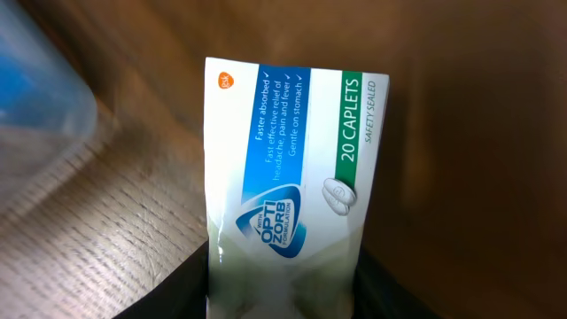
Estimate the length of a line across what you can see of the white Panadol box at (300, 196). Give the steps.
Physical size: about 4.2 cm
Edge pixels: (206, 187), (368, 203)
Size in pixels = sqrt((368 - 206)^2 + (203 - 187)^2) = 163 px
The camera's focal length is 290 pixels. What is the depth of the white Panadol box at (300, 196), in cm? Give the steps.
Distance from the camera = focal length * physical size / size in pixels = 290 * 4.2 / 163 = 7.5 cm
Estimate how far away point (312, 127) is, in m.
0.073
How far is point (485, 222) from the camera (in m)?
0.133
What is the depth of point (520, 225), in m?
0.133
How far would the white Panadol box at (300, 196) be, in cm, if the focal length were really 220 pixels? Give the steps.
Distance from the camera = focal length * physical size / size in pixels = 220 * 4.2 / 163 = 5.7 cm
